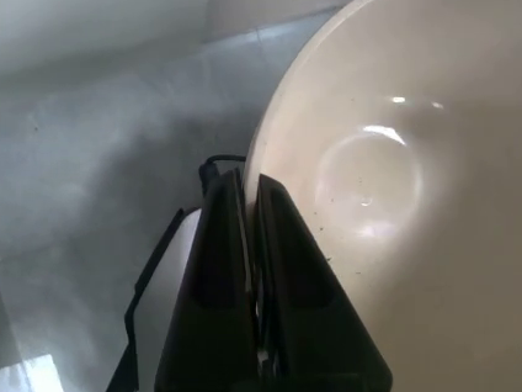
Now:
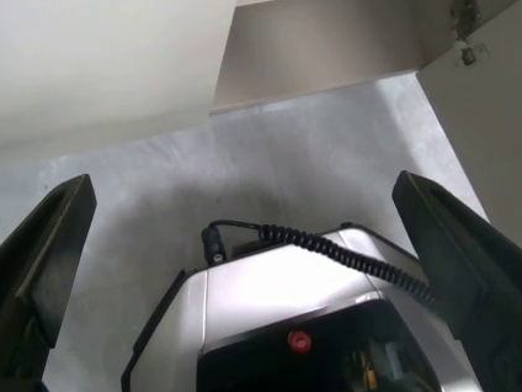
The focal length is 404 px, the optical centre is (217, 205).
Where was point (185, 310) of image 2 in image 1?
[184, 249]
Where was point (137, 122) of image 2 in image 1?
[123, 52]
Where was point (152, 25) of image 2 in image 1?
out of view
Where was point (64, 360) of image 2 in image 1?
[69, 300]
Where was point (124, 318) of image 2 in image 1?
[126, 258]
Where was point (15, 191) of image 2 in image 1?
[3, 134]
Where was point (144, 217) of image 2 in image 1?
[140, 156]
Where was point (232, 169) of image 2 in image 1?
[229, 101]
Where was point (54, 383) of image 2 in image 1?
[63, 323]
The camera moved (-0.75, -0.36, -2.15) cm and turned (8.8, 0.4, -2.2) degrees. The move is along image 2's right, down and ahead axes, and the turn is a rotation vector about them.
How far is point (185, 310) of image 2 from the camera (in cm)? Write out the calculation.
Match in image 1: (184, 249)
Lens distortion: small
With the camera's turn undone = (184, 249) rotated by (-8.8, -0.4, 2.2) degrees = (177, 312)
Shift in x = 177 - 185 = -8 px, too small to triangulate
Estimated depth ≈ 49.1 cm
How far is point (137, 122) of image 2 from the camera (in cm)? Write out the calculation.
Match in image 1: (123, 52)
Lens distortion: small
With the camera's turn undone = (123, 52) rotated by (-8.8, -0.4, 2.2) degrees = (129, 116)
Shift in x = 129 - 137 = -8 px, too small to triangulate
Estimated depth ≈ 55.2 cm
